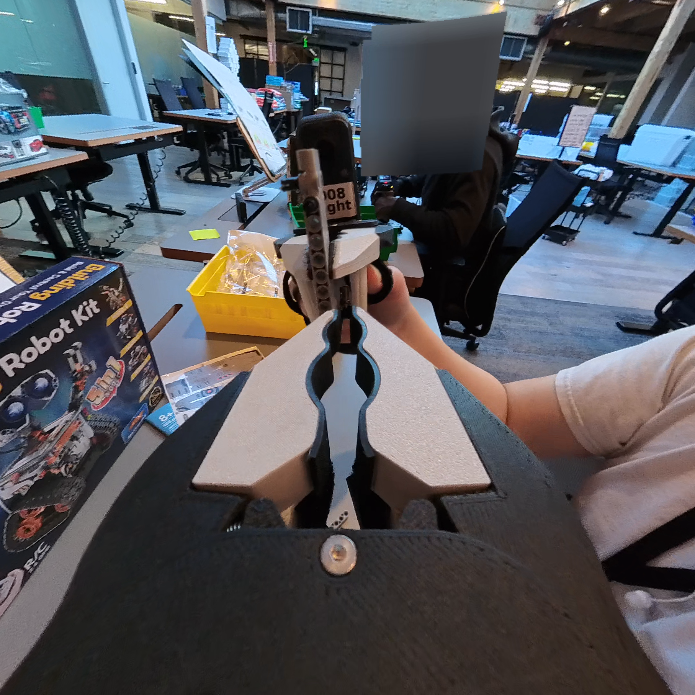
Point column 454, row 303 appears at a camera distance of 132.2 centimetres.
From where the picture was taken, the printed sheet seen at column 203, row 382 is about 51.7 centimetres away.
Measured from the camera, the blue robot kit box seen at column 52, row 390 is 29.3 centimetres away.
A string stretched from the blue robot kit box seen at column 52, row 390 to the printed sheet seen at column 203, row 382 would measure 22.8 centimetres.
